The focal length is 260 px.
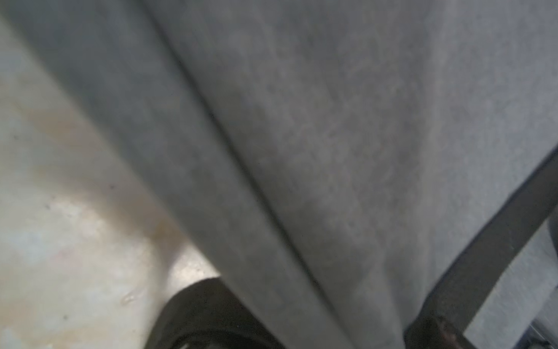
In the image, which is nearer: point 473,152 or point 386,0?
point 386,0

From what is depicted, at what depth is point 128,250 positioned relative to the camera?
0.118m

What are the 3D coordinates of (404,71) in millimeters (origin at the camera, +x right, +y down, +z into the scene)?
(34, -26, 64)

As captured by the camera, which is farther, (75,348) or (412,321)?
(75,348)

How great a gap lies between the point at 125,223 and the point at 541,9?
181 mm

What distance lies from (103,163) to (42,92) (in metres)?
0.026

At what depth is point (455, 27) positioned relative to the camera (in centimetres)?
6.9

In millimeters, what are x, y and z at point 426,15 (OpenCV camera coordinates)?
(40, -41, 64)

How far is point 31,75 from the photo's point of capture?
0.290 ft

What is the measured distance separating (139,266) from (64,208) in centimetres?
3.6

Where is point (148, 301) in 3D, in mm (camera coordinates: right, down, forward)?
(-58, 54, 129)

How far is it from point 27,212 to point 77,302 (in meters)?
0.040

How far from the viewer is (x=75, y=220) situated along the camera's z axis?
10.7 centimetres

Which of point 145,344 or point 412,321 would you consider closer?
point 412,321

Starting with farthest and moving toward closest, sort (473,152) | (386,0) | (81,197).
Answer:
(81,197)
(473,152)
(386,0)

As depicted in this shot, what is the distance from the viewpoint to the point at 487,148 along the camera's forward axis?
8.7 centimetres

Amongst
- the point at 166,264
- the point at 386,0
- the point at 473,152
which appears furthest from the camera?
the point at 166,264

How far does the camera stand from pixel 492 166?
90mm

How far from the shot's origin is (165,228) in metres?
0.121

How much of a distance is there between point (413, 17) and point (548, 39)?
7.8 cm

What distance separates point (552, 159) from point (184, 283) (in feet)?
0.628

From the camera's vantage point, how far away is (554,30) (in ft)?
0.286

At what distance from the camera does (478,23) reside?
0.073 m
